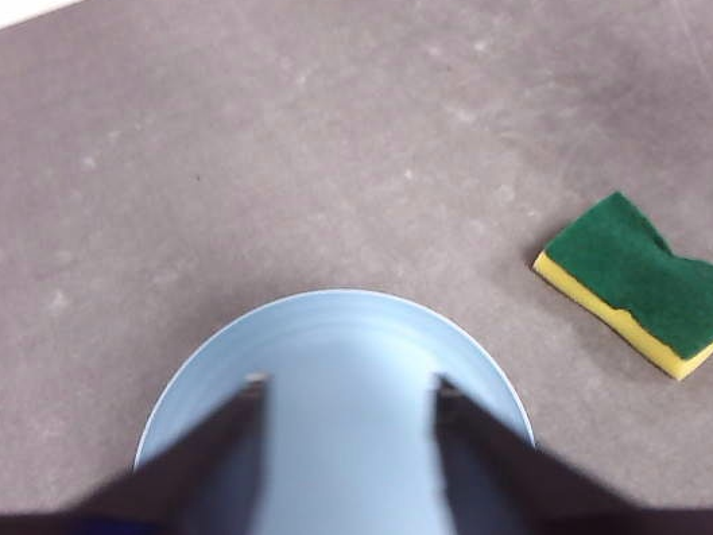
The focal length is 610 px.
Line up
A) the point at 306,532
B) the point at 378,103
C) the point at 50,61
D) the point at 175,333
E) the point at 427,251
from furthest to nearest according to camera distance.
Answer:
the point at 50,61, the point at 378,103, the point at 427,251, the point at 175,333, the point at 306,532

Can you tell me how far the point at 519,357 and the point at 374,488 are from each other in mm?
116

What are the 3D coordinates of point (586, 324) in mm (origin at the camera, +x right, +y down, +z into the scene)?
(140, 34, 374)

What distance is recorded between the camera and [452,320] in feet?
1.250

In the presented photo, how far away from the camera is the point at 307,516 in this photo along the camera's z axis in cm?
31.3

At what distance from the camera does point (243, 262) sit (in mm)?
413

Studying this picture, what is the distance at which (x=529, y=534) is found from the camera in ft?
0.260

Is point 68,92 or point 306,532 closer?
point 306,532

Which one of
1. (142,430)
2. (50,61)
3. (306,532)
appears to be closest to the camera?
(306,532)

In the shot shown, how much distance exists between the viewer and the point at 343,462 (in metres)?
0.328

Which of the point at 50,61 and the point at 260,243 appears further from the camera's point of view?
the point at 50,61

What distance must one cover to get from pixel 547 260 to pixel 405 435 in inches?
5.40

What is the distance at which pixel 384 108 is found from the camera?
497 millimetres

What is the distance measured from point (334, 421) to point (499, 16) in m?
0.407

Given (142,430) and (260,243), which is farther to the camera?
(260,243)

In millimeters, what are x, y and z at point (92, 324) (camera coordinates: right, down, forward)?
(-168, 36, 389)

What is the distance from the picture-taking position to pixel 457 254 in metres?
0.410

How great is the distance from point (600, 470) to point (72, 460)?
11.26 inches

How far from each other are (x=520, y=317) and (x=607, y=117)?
0.649 ft

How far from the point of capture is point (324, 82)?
0.519m

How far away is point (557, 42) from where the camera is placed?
1.750 ft

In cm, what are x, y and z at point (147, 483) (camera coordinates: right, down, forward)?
(-2.9, 3.0, 8.5)

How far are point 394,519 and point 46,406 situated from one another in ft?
0.693
